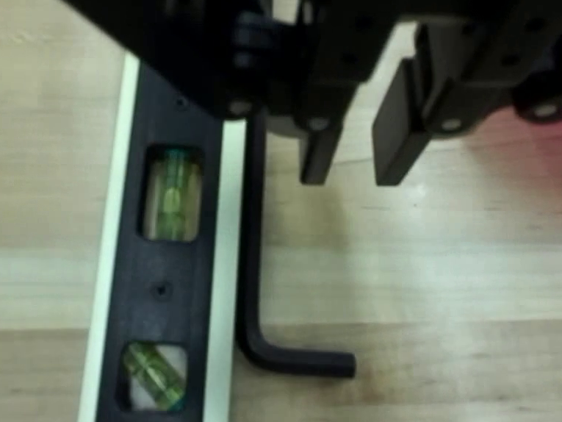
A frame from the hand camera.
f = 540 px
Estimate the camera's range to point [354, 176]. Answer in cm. 20.3 centimetres.
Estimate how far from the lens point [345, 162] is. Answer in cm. 20.5 centimetres.
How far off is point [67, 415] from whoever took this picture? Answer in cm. 16.6 centimetres.
